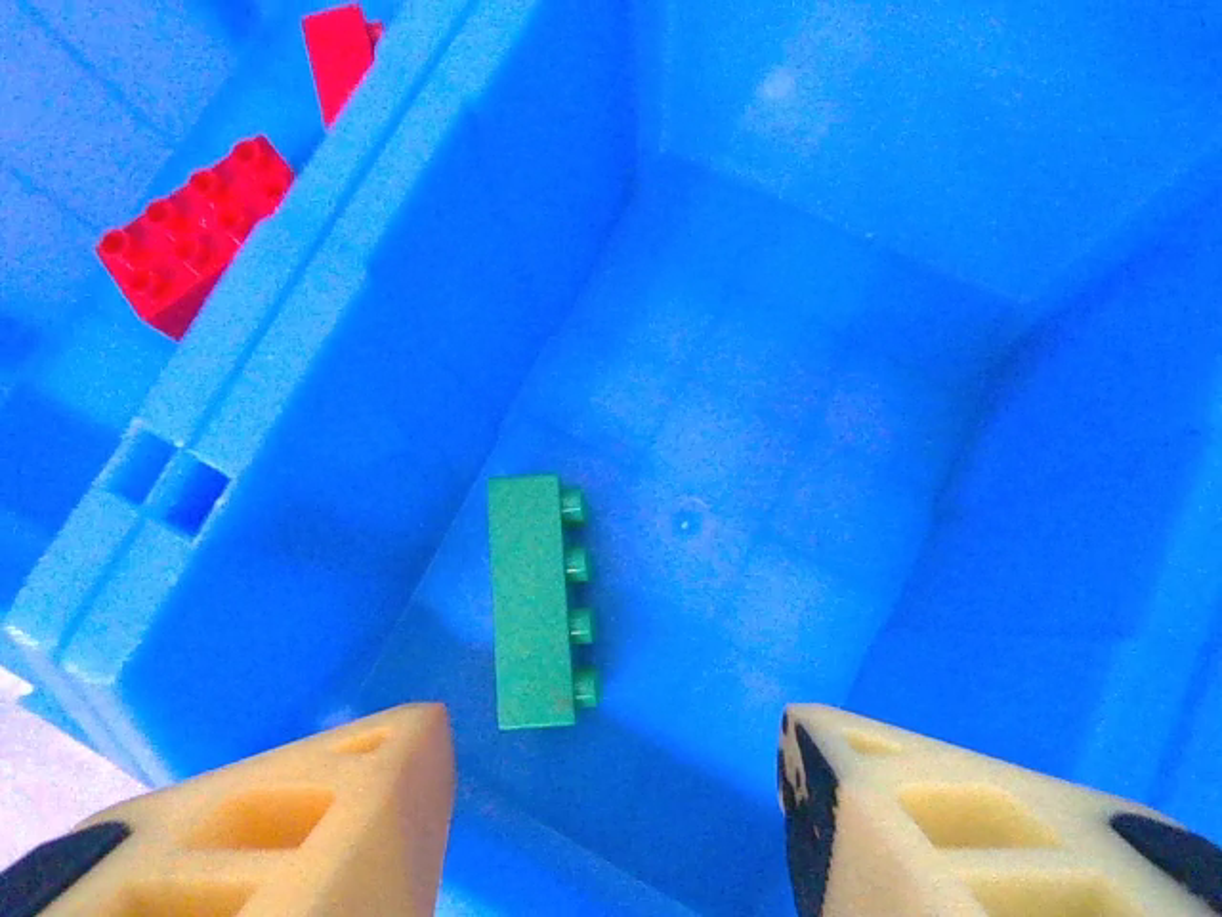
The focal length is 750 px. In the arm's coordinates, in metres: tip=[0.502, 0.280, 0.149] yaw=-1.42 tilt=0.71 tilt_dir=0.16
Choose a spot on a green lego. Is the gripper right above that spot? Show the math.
Green lego: at (541, 686)
Spot straight below the gripper: (618, 695)
Gap right in the picture ~ -0.020 m
Gap up in the picture ~ 0.004 m
Picture right, in the arm's axes = (cos(yaw), sin(yaw)) = (cos(-1.42), sin(-1.42)) = (0.150, -0.989)
Picture up, in the arm's axes = (-sin(yaw), cos(yaw)) = (0.989, 0.150)
Move = gap right * picture right + gap up * picture up = -0.020 * (0.150, -0.989) + 0.004 * (0.989, 0.150) = (0.001, 0.020) m
New position = tip + move = (0.502, 0.280) + (0.001, 0.020) = (0.503, 0.300) m
Length of the move = sqrt(0.001**2 + 0.020**2) = 0.02002 m
Lined up (within 0.02 m)? 0.02002 >= 0.02, so no
